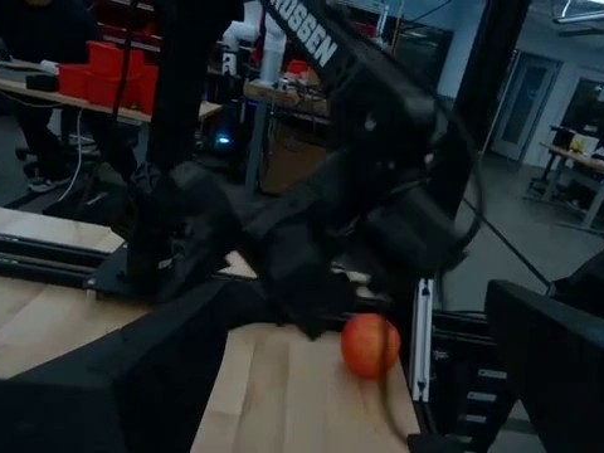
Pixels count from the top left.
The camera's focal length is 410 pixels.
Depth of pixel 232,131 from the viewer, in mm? about 3360 mm
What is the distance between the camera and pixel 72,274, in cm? about 55.8 cm
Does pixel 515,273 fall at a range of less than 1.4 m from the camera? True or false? false
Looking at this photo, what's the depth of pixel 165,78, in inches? about 17.3 in
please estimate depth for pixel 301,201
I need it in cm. about 32.1 cm
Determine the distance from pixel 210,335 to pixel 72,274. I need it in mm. about 546 mm
